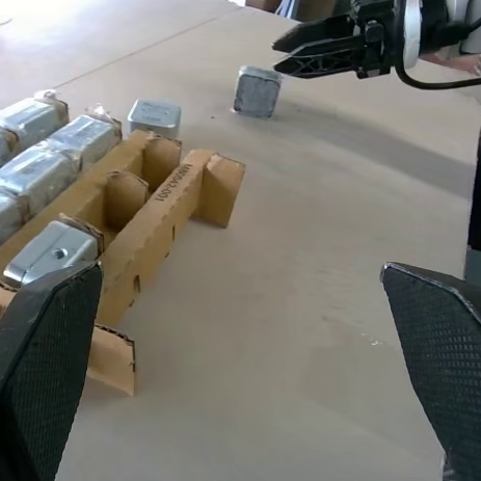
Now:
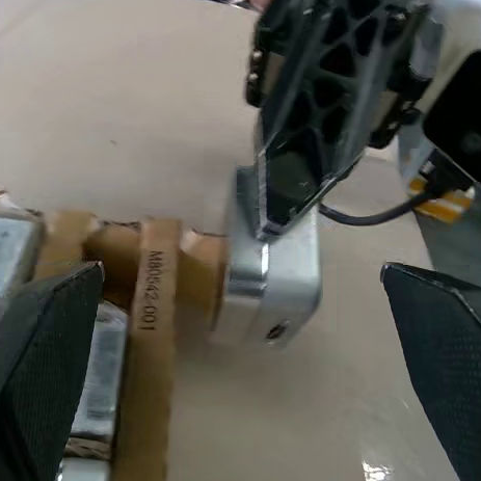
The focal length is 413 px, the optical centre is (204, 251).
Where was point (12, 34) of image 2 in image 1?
[164, 40]
